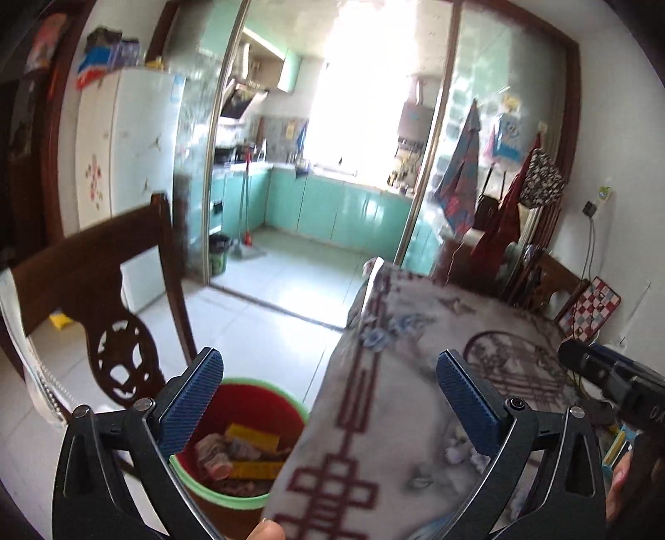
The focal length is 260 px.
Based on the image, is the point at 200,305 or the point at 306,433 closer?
the point at 306,433

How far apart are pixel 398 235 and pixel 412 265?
1.415 m

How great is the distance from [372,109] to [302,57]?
1198 millimetres

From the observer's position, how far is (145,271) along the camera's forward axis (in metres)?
1.311

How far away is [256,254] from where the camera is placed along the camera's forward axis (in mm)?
2330

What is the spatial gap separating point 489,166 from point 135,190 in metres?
1.833

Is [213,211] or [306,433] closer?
[306,433]

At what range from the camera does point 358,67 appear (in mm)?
2403

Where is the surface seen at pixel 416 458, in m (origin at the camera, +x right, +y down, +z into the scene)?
(0.121, 0.251, 0.263)

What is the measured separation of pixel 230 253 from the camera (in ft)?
7.323

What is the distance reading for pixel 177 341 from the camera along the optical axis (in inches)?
48.29

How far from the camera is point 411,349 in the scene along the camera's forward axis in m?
0.470

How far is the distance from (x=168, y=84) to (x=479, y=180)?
1734mm

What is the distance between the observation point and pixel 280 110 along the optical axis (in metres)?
2.795

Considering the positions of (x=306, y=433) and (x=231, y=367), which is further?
(x=231, y=367)

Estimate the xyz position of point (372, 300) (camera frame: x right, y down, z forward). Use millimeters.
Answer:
(108, 67, 602)

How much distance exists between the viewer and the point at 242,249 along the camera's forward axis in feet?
7.273

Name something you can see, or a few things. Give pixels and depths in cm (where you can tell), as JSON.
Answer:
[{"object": "trash bin", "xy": [245, 440], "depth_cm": 42.5}, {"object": "carved dark wooden chair", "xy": [104, 290]}, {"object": "table", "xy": [415, 374], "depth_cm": 41.2}]
